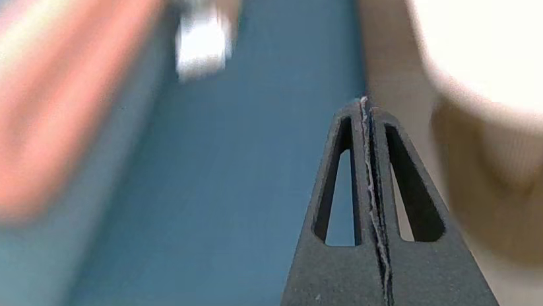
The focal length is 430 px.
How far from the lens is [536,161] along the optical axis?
1.026m

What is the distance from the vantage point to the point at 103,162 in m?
0.955

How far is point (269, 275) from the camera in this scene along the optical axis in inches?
27.93

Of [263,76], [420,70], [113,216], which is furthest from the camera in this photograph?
[420,70]

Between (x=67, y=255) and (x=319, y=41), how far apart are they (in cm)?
76.5

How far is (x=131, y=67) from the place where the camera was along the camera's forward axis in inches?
42.14

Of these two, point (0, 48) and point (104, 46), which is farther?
point (104, 46)

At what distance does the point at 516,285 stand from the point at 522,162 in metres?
0.305

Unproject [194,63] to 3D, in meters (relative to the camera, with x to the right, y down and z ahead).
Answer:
(-0.209, -0.249, 1.212)

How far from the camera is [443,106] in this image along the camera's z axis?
4.551 ft

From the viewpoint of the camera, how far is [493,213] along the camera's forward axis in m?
1.075

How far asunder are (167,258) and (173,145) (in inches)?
11.72

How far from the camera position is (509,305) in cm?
92.4

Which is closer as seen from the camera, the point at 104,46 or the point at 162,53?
the point at 104,46

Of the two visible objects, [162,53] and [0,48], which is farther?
[162,53]

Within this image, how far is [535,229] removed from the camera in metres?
1.017

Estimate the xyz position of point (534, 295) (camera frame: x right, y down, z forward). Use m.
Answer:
(0.598, 0.324, 0.922)

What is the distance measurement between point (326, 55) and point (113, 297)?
28.31 inches

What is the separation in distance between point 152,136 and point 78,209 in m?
0.249

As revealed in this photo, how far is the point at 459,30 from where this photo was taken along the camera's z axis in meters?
0.513

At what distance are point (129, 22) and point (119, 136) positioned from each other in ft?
0.869

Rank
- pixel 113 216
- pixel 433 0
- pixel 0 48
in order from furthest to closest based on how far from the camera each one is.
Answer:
pixel 113 216
pixel 0 48
pixel 433 0

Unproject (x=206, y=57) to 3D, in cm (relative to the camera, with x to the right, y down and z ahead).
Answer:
(-17.4, -26.5, 120.4)
